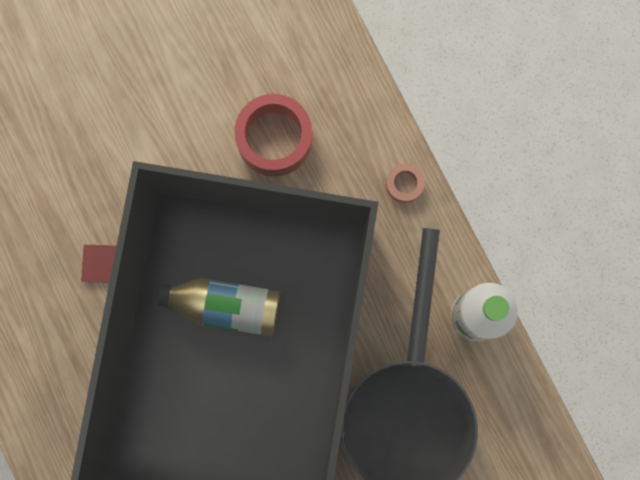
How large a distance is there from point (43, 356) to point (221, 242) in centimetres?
28.1

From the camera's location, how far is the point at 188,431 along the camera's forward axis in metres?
1.38

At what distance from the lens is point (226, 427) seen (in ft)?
4.54

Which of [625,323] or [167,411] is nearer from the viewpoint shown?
[167,411]

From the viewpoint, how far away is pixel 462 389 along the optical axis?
4.263 feet

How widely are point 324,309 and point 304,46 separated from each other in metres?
0.37

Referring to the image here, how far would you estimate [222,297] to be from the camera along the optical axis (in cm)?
134.6

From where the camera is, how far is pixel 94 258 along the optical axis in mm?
1404

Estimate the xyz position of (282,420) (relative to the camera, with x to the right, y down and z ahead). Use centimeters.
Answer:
(-5.0, 23.9, 138.4)

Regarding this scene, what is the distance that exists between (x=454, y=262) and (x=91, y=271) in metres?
0.49

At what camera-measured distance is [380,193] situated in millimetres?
1427

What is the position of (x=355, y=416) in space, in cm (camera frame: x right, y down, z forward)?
(4.7, 23.4, 138.4)

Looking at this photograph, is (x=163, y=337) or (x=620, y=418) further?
(x=620, y=418)

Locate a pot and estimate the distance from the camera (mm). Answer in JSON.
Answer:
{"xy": [411, 405], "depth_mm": 1386}

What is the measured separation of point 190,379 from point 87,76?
0.44 m

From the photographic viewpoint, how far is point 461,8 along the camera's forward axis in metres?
2.44

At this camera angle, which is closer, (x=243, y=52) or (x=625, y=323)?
(x=243, y=52)

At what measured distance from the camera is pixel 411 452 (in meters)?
1.38
